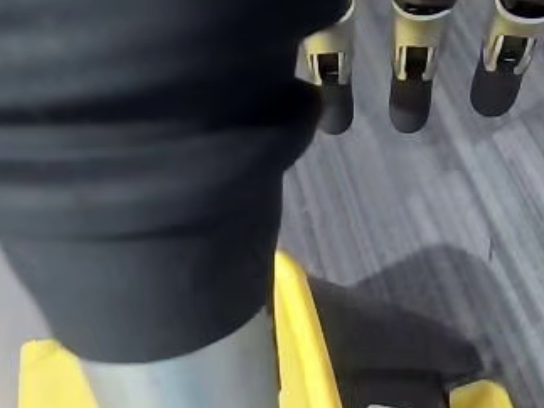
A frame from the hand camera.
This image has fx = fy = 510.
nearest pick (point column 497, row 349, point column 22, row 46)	point column 22, row 46
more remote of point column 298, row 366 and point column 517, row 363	point column 517, row 363
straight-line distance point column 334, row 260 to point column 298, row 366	531 millimeters
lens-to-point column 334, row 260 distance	819 millimeters
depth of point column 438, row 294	675 millimeters
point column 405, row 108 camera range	178 millimeters
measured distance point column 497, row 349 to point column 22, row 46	658 millimeters
